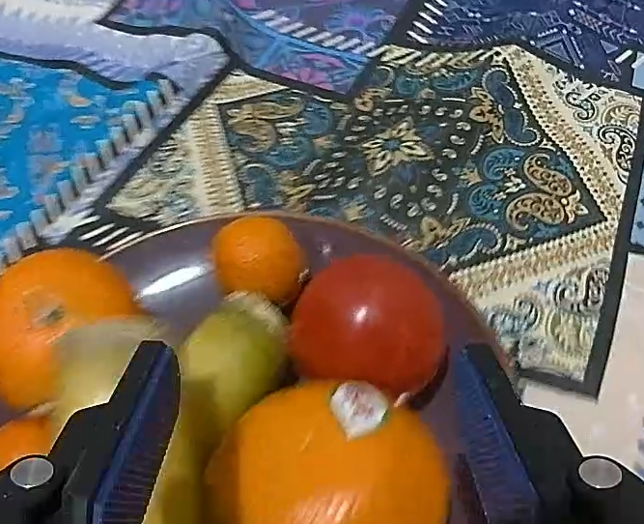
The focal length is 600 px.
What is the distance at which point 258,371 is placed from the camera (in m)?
0.187

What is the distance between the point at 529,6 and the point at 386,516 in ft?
0.994

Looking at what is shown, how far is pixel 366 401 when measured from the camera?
0.150 m

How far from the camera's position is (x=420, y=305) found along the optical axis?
0.179 m

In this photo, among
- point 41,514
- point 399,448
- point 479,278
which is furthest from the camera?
point 479,278

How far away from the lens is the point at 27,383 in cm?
17.5

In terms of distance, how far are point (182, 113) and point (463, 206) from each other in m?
0.157

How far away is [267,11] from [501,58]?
15.3cm

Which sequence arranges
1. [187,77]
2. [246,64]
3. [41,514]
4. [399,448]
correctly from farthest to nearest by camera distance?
[246,64]
[187,77]
[399,448]
[41,514]

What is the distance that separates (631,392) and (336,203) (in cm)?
14.7

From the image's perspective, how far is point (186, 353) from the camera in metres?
0.192

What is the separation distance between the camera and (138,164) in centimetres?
29.1

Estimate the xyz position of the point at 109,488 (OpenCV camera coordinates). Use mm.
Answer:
(-30, 33, 78)

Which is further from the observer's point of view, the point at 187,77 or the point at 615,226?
the point at 187,77

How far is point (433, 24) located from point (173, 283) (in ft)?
0.740

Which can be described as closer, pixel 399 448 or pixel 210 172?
pixel 399 448

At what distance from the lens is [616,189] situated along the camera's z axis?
0.254m

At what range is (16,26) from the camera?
37.8 cm

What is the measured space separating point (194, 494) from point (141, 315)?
8.0cm

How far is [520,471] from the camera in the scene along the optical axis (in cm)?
8.0

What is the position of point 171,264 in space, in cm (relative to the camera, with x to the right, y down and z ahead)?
(-6.0, 0.1, 23.5)

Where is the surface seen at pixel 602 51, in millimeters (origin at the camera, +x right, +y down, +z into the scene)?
(159, -115, 295)

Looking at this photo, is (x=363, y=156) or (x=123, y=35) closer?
(x=363, y=156)
